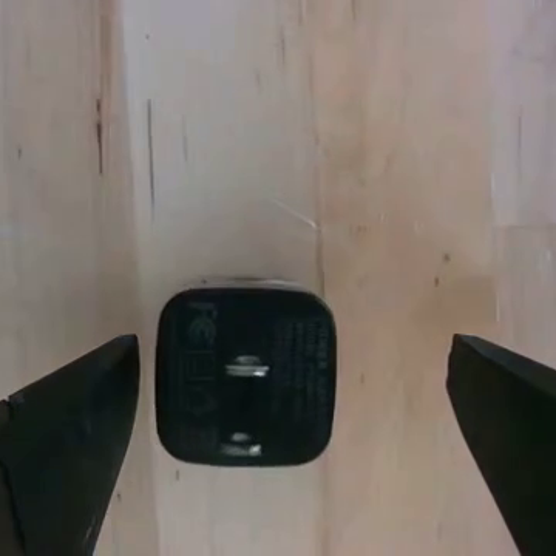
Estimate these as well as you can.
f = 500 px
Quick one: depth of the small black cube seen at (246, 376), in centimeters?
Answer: 8.8 centimetres
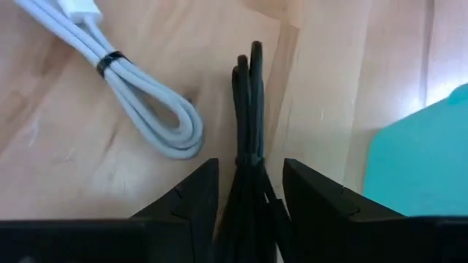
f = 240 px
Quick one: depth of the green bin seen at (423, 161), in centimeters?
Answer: 10.0 centimetres
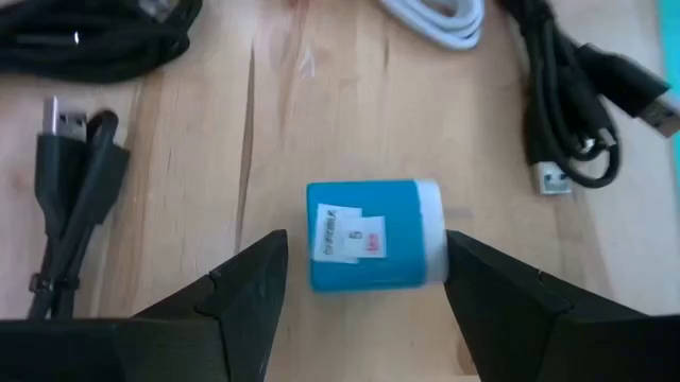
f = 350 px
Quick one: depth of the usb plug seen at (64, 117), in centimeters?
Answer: 11.3 centimetres
